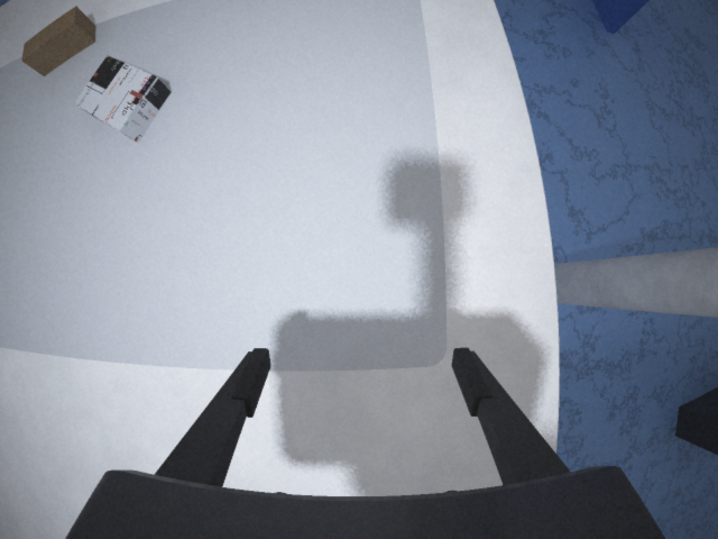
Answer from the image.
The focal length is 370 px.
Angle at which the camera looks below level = 88°
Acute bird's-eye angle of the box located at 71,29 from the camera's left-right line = 19°
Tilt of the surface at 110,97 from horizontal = 0°
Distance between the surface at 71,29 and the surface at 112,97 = 121 mm
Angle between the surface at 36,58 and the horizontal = 89°
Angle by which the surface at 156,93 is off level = 90°
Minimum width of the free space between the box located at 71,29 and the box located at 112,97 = 70 mm
